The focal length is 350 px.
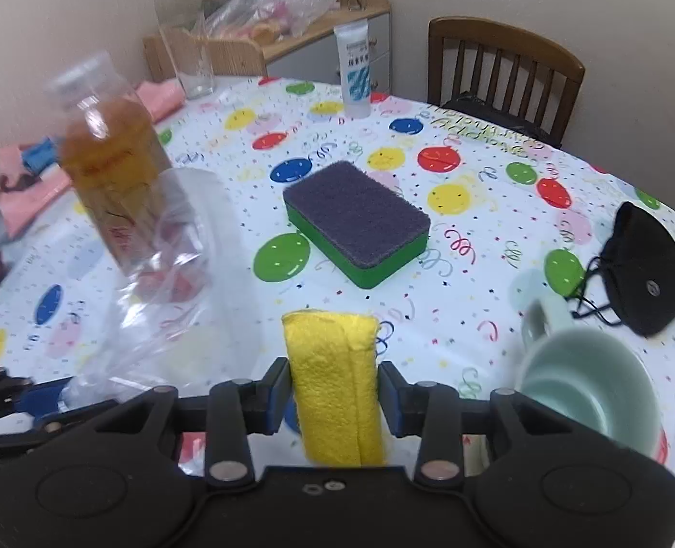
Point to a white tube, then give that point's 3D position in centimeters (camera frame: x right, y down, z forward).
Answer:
[356,76], at (2.1, -22.6, 36.7)

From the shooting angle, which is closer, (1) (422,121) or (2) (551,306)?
(2) (551,306)

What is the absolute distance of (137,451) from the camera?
55 millimetres

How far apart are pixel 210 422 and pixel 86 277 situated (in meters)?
0.300

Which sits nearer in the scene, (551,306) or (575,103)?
(551,306)

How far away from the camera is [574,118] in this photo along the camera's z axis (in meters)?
0.803

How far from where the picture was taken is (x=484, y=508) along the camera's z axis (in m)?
0.044

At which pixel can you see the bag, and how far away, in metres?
[170, 293], 0.244 metres

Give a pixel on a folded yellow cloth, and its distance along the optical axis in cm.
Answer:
[332,380], 12.7 cm

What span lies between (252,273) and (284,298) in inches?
1.44

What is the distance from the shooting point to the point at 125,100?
0.529 ft

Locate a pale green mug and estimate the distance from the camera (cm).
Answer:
(585, 389), 15.8 cm

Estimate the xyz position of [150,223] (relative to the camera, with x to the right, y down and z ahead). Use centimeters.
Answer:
(-11.7, -3.2, 20.2)

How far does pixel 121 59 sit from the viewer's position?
57.3 centimetres

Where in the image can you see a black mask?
(652, 269)

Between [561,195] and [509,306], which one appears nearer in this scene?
[509,306]

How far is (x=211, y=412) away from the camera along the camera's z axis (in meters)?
0.077

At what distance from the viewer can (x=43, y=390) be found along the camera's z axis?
14.0 cm

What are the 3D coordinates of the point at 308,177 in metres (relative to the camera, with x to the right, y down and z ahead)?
(-0.024, -0.081, 0.295)

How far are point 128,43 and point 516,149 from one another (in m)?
0.783

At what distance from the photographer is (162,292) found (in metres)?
0.240

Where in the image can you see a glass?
(192,62)

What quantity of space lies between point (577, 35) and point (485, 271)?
0.897 meters
